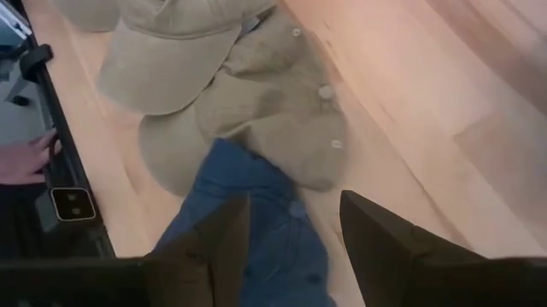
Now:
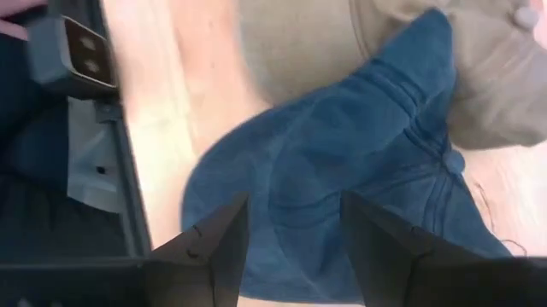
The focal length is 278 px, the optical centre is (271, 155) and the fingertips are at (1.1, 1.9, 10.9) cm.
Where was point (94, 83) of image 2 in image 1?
[79, 222]
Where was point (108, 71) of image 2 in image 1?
[90, 207]
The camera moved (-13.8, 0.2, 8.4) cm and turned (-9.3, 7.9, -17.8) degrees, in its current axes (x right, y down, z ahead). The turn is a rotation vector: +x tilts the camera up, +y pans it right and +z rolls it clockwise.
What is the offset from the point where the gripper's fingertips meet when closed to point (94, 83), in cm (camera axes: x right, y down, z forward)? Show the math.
Same point in image 1: (79, 222)
Lens distortion: small
With the camera's turn undone = (79, 222) rotated by (9.3, -7.9, 17.8) degrees = (13, 107)
Parallax in x = 13 - 94 = -81 px
Pixels from centre = 13 - 271 = -258 px
Depth = (focal length × move right - pixels from centre × move ahead) / parallax = (278 × (-13.8) - (-258) × 8.4) / (-81) = (-3836.4 - (-2167.2)) / (-81) = -1669.2 / (-81) = 20.6 cm
Right of the camera = (x - centre x) × depth / focal length = (94 - 271) × 20.6 / 278 = -13.1 cm
Down from the camera = (y - centre y) × depth / focal length = (83 - 155) × 20.6 / 278 = -5.3 cm
Offset = (right, down, depth) - fingertips = (-13.1, -5.3, 20.6) - (1.1, 1.9, 10.9) = (-14.2, -7.2, 9.7) cm
Between the fingers? no
